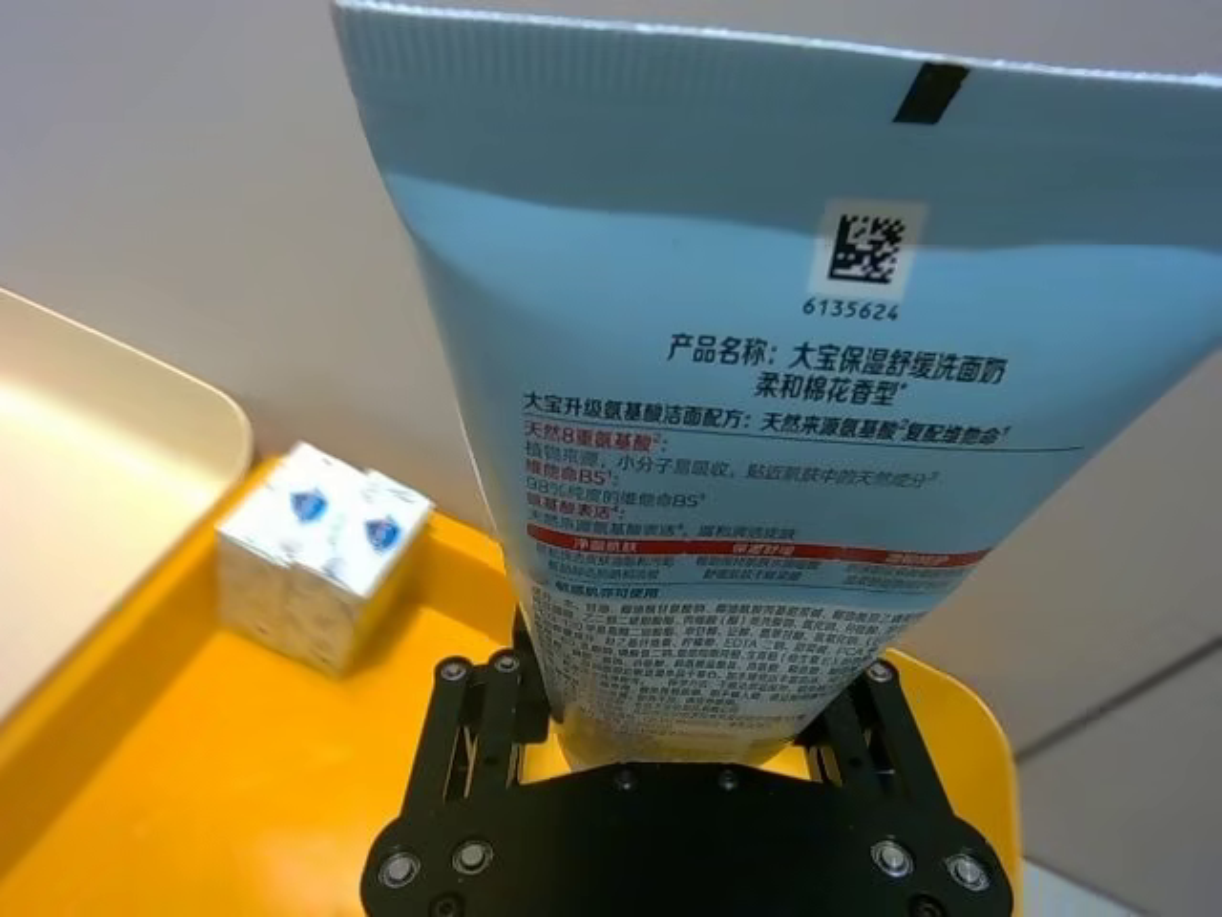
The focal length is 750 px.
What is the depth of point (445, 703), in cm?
14.2
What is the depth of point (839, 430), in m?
0.068
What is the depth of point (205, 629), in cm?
37.6
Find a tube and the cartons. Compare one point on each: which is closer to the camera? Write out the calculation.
Tube: at (764, 459), depth ≈ 7.1 cm
Cartons: at (316, 547), depth ≈ 32.4 cm
Depths: 7.1 < 32.4
Closer to the camera: tube
